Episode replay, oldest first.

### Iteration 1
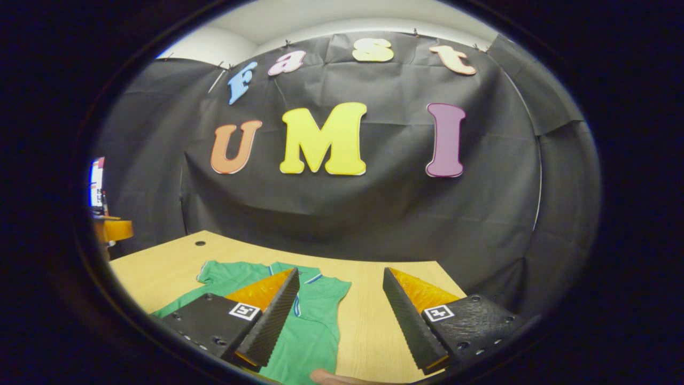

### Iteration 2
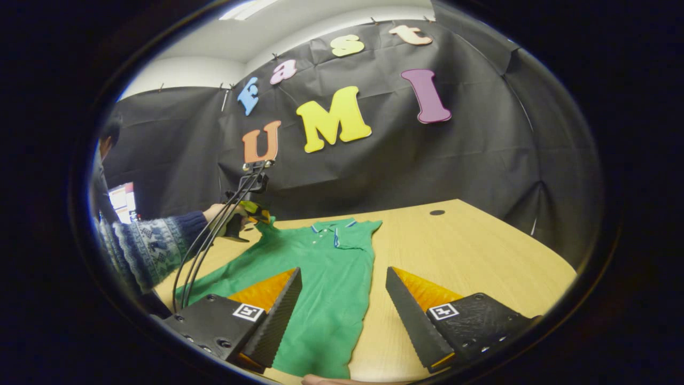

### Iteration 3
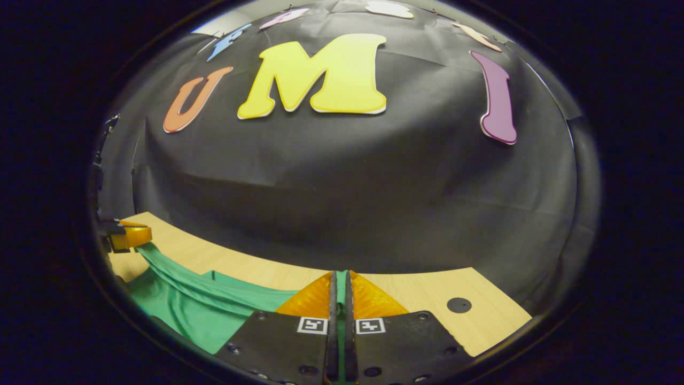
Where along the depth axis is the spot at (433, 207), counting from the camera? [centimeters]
30.1 cm or so.

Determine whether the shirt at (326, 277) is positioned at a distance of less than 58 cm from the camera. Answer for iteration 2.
yes

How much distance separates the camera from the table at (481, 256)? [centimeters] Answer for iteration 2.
Roughly 22.2 cm from the viewpoint.

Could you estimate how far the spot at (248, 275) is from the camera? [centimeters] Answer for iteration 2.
Approximately 31.4 cm.

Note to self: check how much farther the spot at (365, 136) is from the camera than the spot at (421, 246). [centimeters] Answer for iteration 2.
Roughly 34.5 cm farther from the camera.

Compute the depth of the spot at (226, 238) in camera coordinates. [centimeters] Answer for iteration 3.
It's 36.1 cm away.

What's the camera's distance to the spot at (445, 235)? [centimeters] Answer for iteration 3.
Around 31.1 cm.

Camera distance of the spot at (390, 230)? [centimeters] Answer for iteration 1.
Roughly 59.9 cm.

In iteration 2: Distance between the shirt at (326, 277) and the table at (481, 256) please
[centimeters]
Somewhere around 30.3 cm.

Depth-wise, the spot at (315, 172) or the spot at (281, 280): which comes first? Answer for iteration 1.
The spot at (281, 280) is in front.

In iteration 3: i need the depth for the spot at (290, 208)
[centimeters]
Approximately 32.3 cm.

